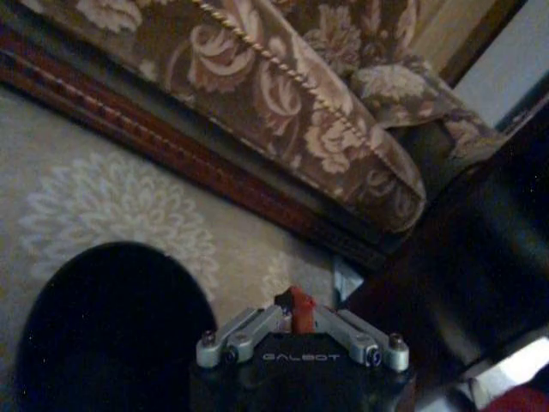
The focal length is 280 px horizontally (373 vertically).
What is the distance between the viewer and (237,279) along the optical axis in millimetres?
854

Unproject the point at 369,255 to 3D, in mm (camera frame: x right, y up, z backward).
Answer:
(410, -159, -1265)

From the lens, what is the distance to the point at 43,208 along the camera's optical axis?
592mm

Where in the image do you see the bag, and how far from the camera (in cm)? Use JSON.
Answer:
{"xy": [299, 311], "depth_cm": 18.3}

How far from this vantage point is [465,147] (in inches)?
42.19

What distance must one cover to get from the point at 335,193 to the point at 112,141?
675 mm

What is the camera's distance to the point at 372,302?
0.683 meters

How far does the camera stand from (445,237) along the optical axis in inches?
23.69

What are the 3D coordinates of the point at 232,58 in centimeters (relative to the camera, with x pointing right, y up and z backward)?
(-10.1, 24.7, -61.4)

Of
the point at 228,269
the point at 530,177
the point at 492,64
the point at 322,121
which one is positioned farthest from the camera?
the point at 492,64

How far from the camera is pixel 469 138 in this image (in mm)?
1078

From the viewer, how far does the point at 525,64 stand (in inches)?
78.27

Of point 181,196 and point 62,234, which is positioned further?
point 181,196

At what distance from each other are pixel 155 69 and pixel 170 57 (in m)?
0.035

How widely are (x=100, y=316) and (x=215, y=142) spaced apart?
46.7 cm

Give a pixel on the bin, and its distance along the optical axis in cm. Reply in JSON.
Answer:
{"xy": [111, 330], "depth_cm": 46.2}

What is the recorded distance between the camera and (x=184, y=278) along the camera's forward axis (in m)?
0.430

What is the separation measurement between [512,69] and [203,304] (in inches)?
101.56

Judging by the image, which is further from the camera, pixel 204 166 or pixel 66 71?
pixel 204 166
